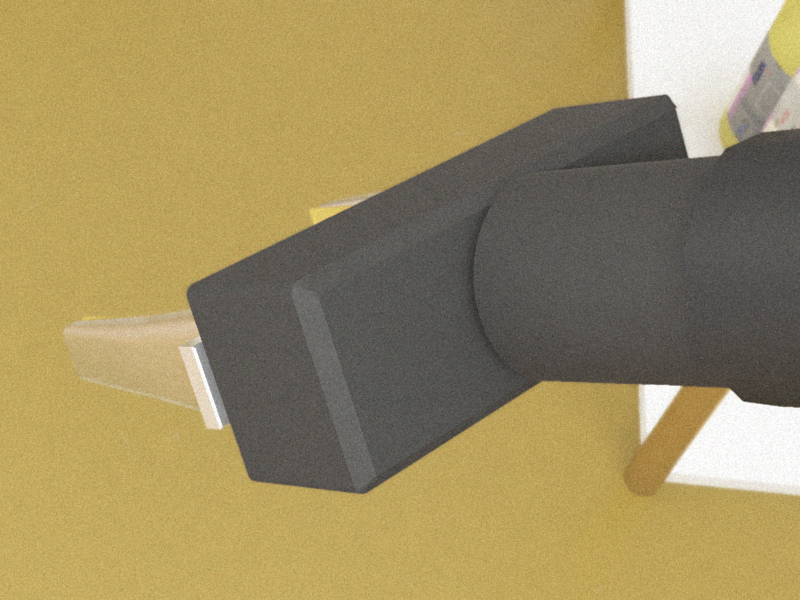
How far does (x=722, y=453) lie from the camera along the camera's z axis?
0.81m

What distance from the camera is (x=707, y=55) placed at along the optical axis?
934mm

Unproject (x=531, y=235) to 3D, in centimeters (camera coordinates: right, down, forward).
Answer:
(2.7, -1.3, 34.7)

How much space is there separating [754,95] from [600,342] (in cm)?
55.5

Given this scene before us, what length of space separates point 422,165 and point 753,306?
0.59 m

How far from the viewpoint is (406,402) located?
34.9cm

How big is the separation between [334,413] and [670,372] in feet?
0.22

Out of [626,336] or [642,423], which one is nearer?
[626,336]

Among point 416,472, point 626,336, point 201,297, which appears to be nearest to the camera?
point 626,336

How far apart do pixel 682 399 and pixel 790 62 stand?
0.20 metres

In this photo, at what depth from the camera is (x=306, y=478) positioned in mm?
355

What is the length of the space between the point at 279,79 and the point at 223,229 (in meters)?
0.10

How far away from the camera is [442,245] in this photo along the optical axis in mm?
356

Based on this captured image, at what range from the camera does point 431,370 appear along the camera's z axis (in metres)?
0.35

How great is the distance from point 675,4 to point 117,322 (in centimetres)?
60.3

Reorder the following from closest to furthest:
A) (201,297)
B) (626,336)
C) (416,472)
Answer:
(626,336) < (201,297) < (416,472)

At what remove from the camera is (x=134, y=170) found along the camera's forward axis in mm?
851

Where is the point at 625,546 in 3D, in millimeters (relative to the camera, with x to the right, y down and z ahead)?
(106, 116, 792)

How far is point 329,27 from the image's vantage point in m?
0.92

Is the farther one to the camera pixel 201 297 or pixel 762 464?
pixel 762 464

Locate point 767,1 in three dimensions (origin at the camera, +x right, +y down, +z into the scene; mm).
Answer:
(209, -170, 961)

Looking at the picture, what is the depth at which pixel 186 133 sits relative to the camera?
2.845ft
